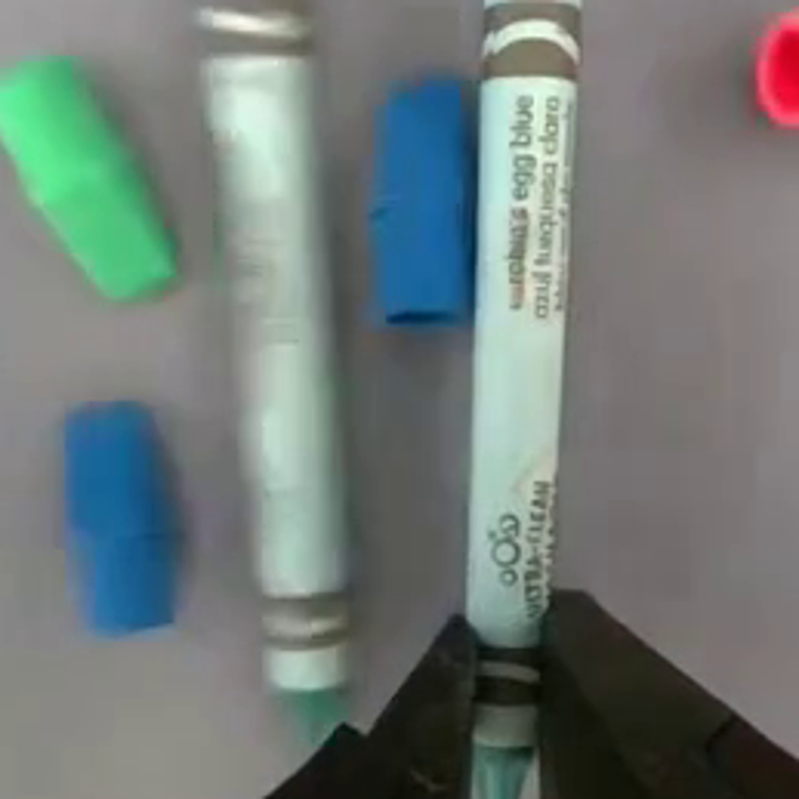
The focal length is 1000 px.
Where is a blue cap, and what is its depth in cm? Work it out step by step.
Pixel: (427, 149)
Endpoints: (422, 78), (422, 325)
Size in the image = 325 - 78 = 247 px
Real size: about 2.4 cm
Distance = focal length * real size / size in the image = 1000 * 2.4 / 247 = 9.7 cm
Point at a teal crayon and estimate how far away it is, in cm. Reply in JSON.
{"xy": [529, 81], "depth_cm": 8.5}
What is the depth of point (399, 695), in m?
0.080
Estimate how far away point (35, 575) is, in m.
0.114
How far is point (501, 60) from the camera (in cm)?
8.6
